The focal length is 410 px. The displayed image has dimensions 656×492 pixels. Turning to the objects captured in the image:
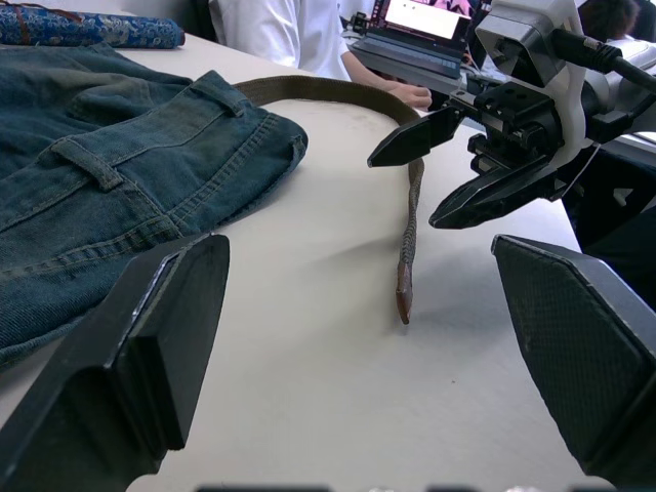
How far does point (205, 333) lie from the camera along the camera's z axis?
0.267 ft

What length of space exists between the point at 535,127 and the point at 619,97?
0.065 metres

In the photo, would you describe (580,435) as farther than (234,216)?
No

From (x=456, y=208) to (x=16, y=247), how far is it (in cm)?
23.2

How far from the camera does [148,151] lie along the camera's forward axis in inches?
10.24

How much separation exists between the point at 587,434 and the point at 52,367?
8.4 centimetres

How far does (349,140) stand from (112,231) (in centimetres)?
27.1

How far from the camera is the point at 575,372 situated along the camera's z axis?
70 mm

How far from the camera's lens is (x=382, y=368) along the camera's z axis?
0.203 meters

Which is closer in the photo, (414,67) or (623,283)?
(623,283)

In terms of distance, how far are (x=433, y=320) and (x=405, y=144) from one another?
0.394ft

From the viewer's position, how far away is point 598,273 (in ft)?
0.228

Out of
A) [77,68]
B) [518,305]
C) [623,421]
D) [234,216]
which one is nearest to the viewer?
[623,421]

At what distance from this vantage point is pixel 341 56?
3.303ft

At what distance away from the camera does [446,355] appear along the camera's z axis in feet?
0.718

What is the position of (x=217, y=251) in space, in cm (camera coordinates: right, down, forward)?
(-2.5, 0.2, 9.1)

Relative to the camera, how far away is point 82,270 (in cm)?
20.0

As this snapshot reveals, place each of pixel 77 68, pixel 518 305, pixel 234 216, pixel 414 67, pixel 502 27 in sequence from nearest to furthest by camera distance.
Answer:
1. pixel 518 305
2. pixel 502 27
3. pixel 234 216
4. pixel 77 68
5. pixel 414 67

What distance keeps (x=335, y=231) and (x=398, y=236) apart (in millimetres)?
47

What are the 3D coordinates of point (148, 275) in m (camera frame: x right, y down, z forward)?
(-0.031, 0.005, 0.069)

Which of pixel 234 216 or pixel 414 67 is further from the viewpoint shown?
pixel 414 67

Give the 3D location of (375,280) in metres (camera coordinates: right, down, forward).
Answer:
(0.030, 0.022, 0.255)

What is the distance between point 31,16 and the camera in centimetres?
45.2
